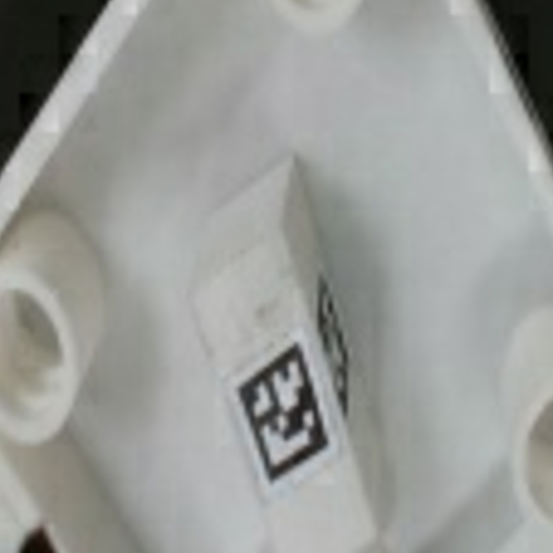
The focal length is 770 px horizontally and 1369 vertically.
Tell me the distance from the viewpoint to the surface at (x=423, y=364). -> Around 9.7 inches
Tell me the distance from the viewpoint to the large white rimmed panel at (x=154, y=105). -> Around 9.3 inches
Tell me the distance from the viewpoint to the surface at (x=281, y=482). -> Around 8.8 inches
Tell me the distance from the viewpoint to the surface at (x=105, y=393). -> Around 10.3 inches
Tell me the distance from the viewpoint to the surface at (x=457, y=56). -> Around 8.7 inches
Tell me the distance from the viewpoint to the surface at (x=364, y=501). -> Around 8.8 inches
